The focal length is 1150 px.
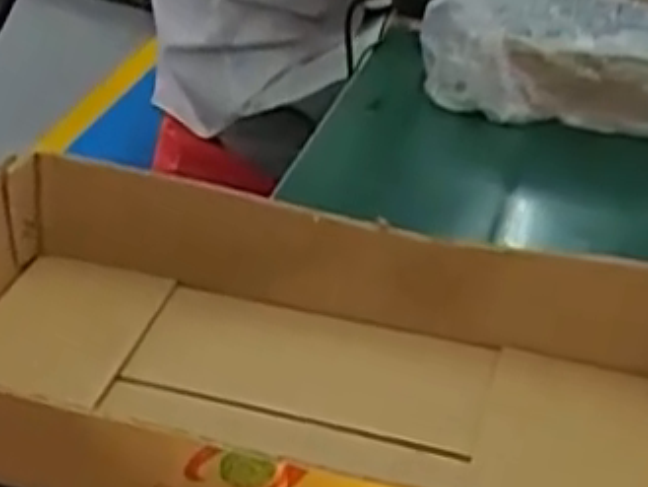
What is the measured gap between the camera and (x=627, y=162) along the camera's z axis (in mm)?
961

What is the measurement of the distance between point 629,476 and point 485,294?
0.130 m

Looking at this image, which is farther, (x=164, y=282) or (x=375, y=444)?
(x=164, y=282)

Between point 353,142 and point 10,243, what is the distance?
41.8 cm

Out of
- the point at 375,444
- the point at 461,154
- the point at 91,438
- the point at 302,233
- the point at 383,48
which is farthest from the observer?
the point at 383,48

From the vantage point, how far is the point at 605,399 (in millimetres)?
660

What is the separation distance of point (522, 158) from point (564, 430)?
1.232ft

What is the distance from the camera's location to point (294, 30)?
1359 mm

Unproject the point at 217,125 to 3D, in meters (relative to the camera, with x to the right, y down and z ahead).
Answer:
(-0.129, -0.142, 1.394)

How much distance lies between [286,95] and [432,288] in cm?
74.3

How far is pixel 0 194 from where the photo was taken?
2.273ft

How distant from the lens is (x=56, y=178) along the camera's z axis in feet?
2.334

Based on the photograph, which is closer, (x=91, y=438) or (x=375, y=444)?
(x=91, y=438)

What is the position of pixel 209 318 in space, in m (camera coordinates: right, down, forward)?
(-0.071, 0.046, 0.712)

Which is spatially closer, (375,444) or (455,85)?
(375,444)

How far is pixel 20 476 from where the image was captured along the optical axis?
1.820 feet

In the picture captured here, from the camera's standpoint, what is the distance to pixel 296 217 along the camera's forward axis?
2.242 ft

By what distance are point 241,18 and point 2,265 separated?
2.320ft

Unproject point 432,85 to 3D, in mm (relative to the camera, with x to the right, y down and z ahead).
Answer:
(89, -131, 985)

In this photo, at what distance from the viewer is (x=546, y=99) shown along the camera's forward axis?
0.948 meters

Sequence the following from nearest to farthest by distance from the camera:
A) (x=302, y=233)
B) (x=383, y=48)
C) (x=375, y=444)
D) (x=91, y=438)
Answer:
(x=91, y=438) < (x=375, y=444) < (x=302, y=233) < (x=383, y=48)

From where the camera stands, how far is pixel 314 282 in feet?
2.302

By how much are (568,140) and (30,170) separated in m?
0.466
